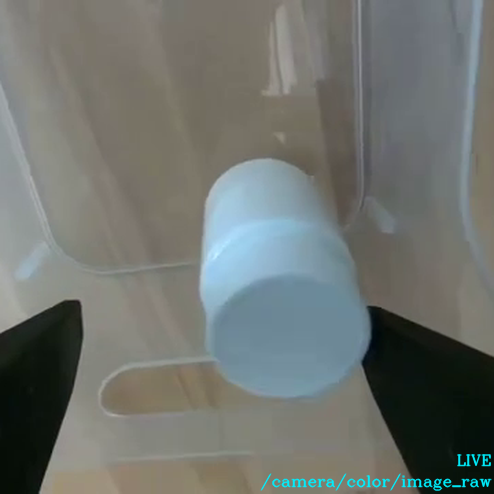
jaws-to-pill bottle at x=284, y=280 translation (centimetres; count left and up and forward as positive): -1.0, +1.8, -1.2
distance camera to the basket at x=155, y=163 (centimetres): 16.0
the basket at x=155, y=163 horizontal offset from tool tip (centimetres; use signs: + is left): +2.2
